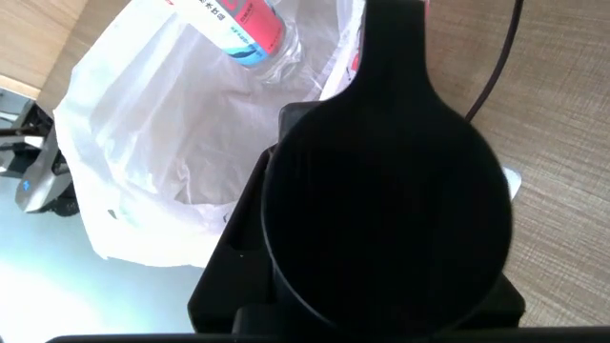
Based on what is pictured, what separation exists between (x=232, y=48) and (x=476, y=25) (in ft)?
0.609

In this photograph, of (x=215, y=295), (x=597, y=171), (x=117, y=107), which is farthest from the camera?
(x=117, y=107)

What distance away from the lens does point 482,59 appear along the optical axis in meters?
0.219

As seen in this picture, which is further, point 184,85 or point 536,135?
point 184,85

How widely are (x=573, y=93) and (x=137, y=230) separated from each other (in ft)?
1.066

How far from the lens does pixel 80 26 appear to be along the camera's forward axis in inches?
19.34

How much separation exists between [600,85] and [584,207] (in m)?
0.073

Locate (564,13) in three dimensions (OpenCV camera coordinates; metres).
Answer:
(0.167, -0.101, 0.198)

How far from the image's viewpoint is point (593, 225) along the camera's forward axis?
0.567 ft

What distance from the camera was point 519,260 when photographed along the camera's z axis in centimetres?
18.8

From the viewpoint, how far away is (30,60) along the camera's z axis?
19.13 inches

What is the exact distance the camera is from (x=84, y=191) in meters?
0.257

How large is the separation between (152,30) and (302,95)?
14.3 centimetres

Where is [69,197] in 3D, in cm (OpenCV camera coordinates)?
(-108.0, 12.3, 141.2)

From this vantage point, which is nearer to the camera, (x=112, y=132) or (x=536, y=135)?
(x=536, y=135)

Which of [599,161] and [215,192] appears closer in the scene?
[599,161]

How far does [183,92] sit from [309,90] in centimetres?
14.2

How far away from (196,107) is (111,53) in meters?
0.100

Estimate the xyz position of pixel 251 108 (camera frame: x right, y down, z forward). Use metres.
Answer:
(-0.055, -0.065, 0.324)

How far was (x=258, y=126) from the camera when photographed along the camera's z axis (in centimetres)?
31.9

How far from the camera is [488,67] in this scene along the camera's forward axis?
0.217 metres

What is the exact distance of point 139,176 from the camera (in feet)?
1.082

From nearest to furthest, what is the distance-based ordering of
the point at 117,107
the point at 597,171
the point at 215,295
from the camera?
the point at 215,295 < the point at 597,171 < the point at 117,107
